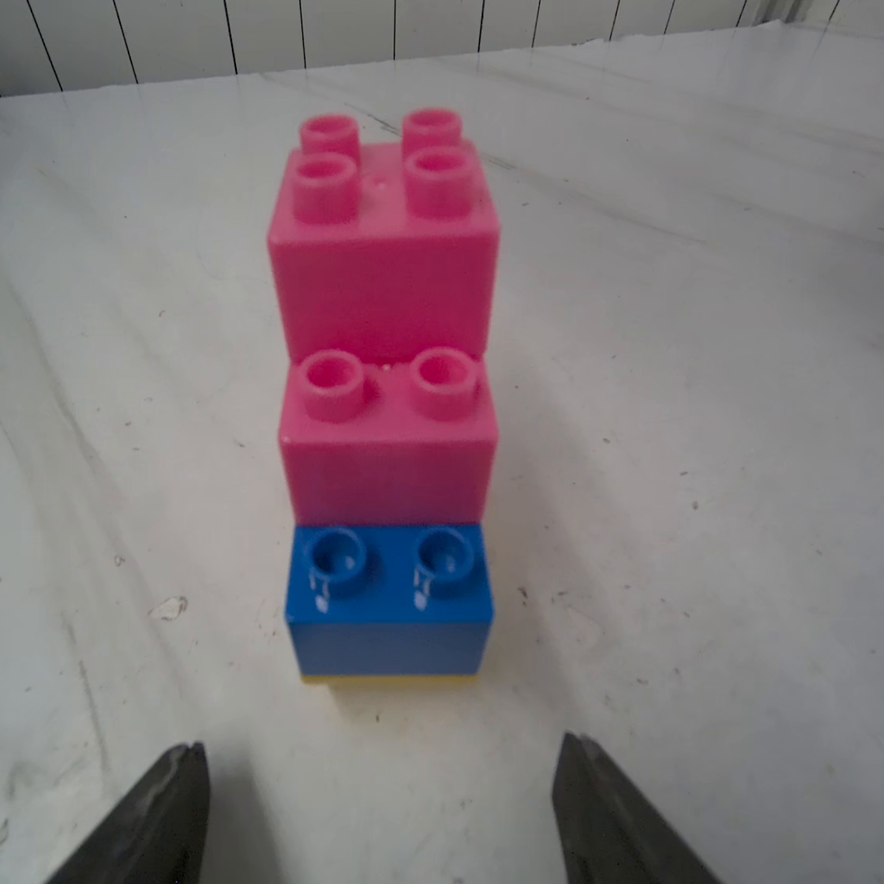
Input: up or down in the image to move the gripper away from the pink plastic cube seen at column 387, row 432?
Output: Down.
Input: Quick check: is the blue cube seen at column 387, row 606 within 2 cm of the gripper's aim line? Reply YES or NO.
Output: NO.
